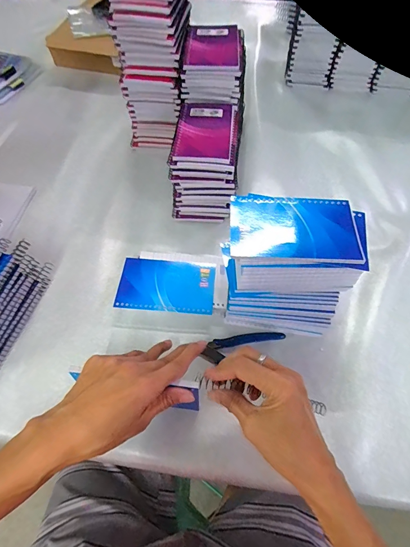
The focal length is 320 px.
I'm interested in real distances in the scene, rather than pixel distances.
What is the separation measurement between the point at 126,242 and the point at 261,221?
247 millimetres

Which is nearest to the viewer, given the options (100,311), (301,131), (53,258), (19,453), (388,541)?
(19,453)

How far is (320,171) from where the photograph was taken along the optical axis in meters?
0.594

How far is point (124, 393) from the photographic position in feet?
0.888

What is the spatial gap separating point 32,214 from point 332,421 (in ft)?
1.767

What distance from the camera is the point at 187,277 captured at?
450mm

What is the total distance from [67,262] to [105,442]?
0.299 m

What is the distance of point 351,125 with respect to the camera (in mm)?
679

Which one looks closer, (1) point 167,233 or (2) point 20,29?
(1) point 167,233

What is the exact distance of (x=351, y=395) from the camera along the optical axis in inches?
14.63

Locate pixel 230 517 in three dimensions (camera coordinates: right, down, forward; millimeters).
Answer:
(37, 362, 471)

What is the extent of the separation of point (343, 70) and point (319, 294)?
60.5cm

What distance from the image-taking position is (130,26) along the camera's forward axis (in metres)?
0.454

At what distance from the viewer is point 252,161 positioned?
595 millimetres

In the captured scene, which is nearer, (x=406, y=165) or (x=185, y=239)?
(x=185, y=239)

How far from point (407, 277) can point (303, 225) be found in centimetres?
23.7

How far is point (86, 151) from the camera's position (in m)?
0.615

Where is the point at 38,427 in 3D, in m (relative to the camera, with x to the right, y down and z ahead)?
(-0.137, 0.127, 0.261)

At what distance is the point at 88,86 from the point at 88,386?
2.366 feet

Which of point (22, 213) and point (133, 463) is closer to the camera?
point (133, 463)

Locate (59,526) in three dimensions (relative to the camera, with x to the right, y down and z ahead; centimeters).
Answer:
(-20.5, 35.7, 44.8)

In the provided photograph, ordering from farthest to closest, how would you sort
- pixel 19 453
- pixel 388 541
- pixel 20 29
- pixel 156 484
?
pixel 20 29 → pixel 388 541 → pixel 156 484 → pixel 19 453

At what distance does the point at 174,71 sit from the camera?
0.498 m
